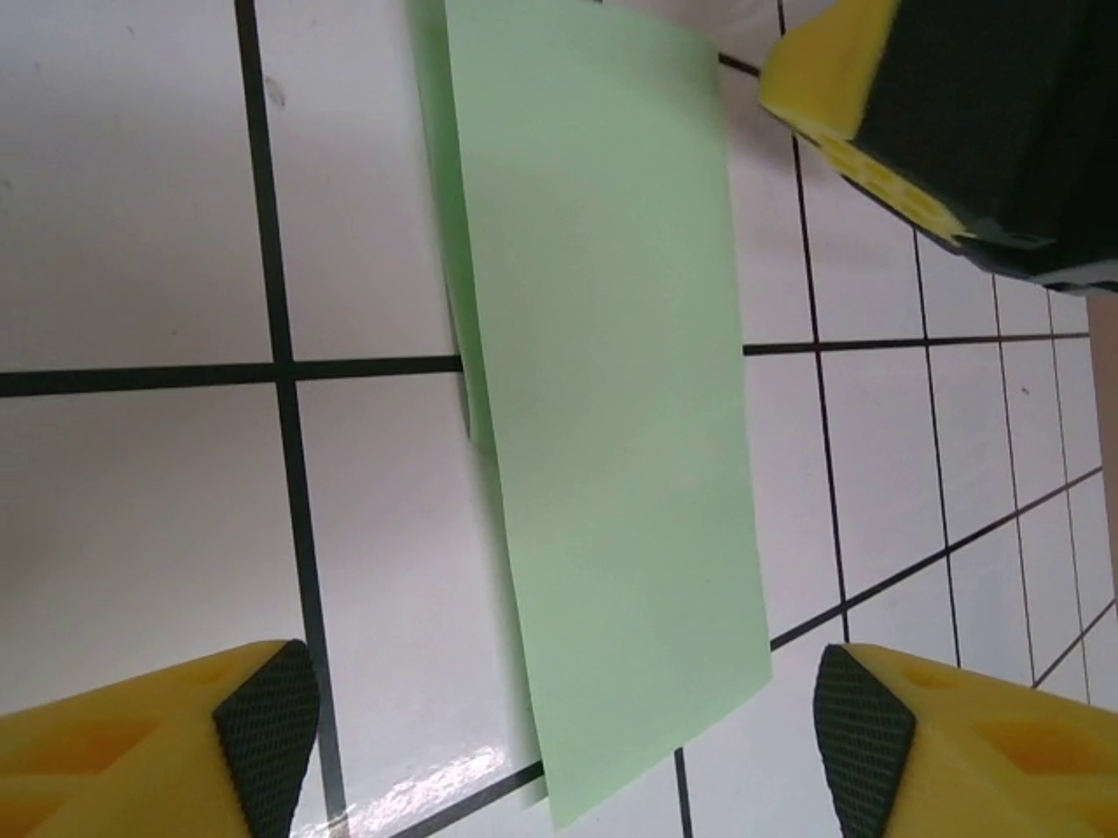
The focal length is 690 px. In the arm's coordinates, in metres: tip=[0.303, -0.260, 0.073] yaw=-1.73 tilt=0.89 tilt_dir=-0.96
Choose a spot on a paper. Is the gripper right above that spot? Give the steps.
Paper: pixel (577, 135)
Going straight down, the gripper lands at: (358, 615)
Offset right in the picture ≈ 0.057 m
Offset up in the picture ≈ 0.123 m
Picture right, in the arm's axes = (cos(yaw), sin(yaw)) = (cos(-1.73), sin(-1.73)) = (-0.159, -0.987)
Picture up, in the arm's axes = (-sin(yaw), cos(yaw)) = (0.987, -0.159)
Move = offset right * picture right + offset up * picture up = 0.057 * (-0.159, -0.987) + 0.123 * (0.987, -0.159) = (0.112, -0.076) m
New position = tip + move = (0.303, -0.260) + (0.112, -0.076) = (0.415, -0.336) m
Distance to move = sqrt(0.112^2 + (-0.076)^2) = 0.135 m
Lined up (within 0.02 m)? 0.135 >= 0.02, so no
